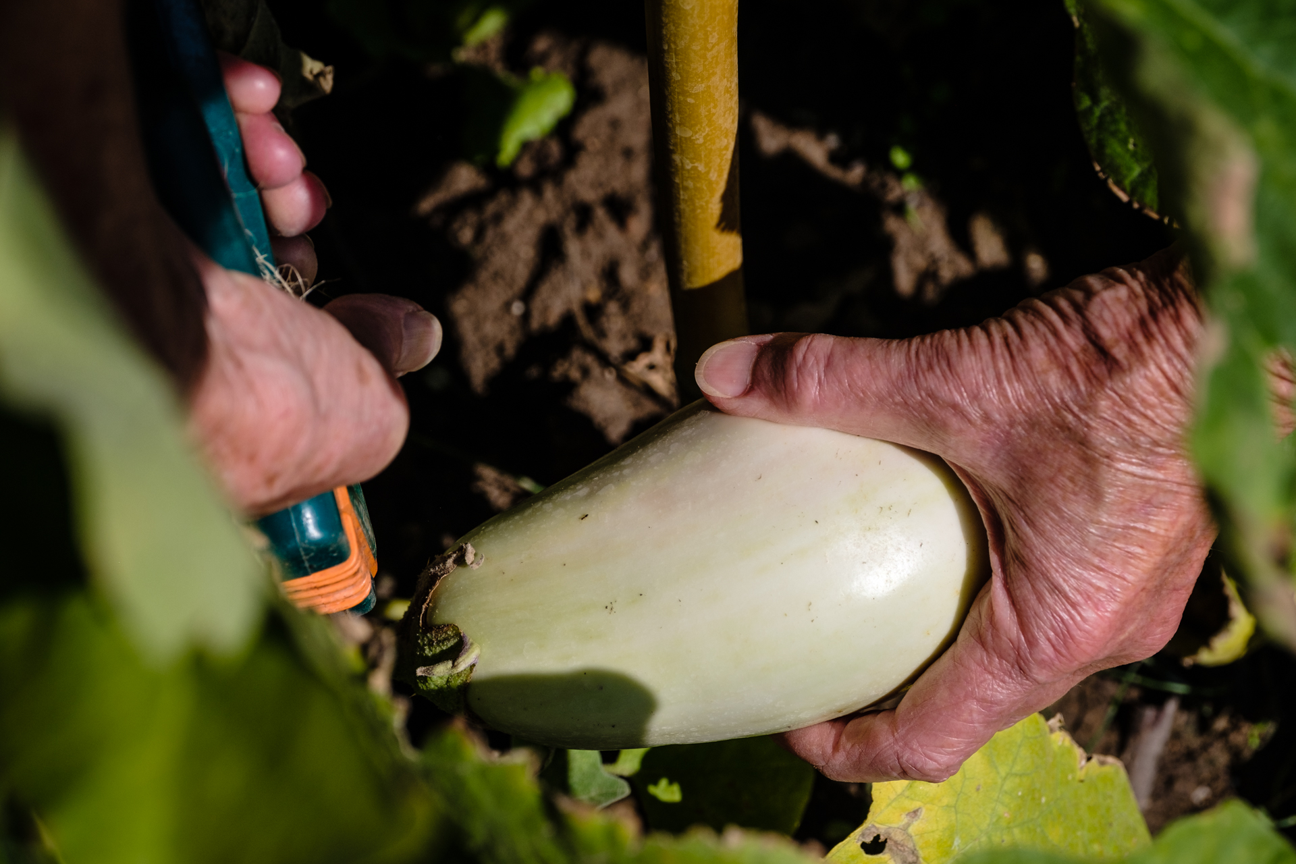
Could you tell me how long the white eggplant near (703,588) is in the real world? Say it as you would aloud.
Answer:
fifteen centimetres
Any idea how wide the white eggplant near (703,588) is? Say it as you would aloud.
Answer:
eight centimetres
Could you estimate how far the white eggplant near (703,588) is from the camera? Say it as you would aloud.
Answer:
twenty-nine centimetres
